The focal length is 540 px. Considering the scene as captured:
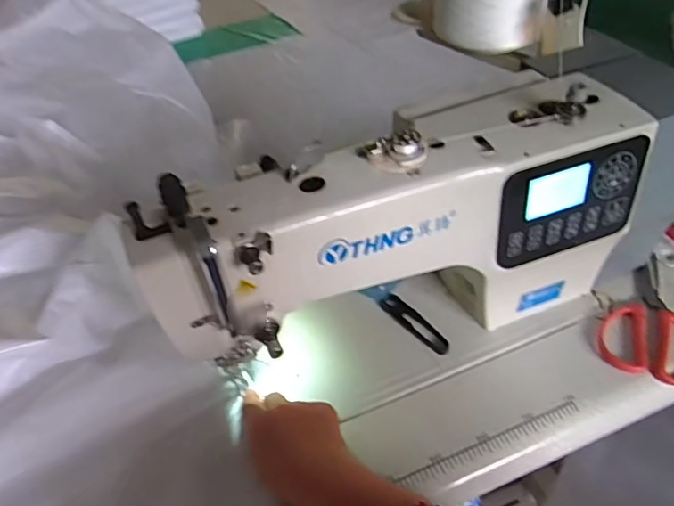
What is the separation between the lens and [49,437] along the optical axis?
48.7 cm

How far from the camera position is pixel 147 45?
5.156ft

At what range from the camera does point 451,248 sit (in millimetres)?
497

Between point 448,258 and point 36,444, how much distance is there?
1.346ft

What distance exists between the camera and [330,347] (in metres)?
0.627

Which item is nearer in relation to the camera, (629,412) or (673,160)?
(629,412)

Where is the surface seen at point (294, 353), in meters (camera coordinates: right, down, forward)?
(-0.049, 0.120, 0.632)

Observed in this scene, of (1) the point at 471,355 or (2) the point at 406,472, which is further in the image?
(1) the point at 471,355

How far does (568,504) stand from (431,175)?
72.0 cm

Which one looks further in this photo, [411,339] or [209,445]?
[411,339]

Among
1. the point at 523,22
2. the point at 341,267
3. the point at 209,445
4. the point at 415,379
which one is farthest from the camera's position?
the point at 523,22

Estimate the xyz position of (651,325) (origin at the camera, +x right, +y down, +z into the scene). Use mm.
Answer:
(346, 82, 585)

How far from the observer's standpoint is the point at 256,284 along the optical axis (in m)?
0.436

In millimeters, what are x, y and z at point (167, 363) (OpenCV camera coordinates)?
(-169, 113, 541)

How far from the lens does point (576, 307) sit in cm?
61.8

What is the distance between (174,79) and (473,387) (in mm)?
1395

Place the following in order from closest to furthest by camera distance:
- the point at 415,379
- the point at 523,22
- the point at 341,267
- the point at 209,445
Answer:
the point at 341,267 → the point at 209,445 → the point at 415,379 → the point at 523,22

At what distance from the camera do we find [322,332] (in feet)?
2.101

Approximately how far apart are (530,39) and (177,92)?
3.668 ft

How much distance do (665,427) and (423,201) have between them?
55.5cm

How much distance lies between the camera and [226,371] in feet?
1.886

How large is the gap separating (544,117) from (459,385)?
27.3 cm

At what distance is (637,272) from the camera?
650mm
